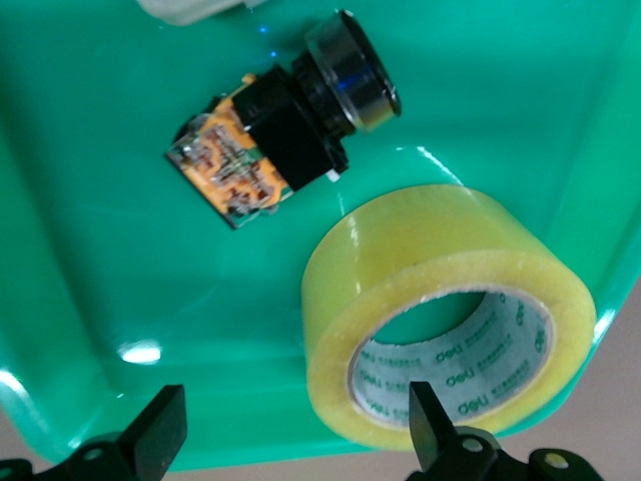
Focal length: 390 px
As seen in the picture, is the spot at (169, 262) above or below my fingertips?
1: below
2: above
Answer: 2
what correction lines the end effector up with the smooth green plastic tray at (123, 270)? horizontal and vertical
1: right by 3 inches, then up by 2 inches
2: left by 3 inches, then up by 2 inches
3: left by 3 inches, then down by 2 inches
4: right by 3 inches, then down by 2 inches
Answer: 2
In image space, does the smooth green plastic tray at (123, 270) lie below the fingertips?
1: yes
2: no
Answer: 2
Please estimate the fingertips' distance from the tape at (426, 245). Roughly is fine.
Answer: 3 inches
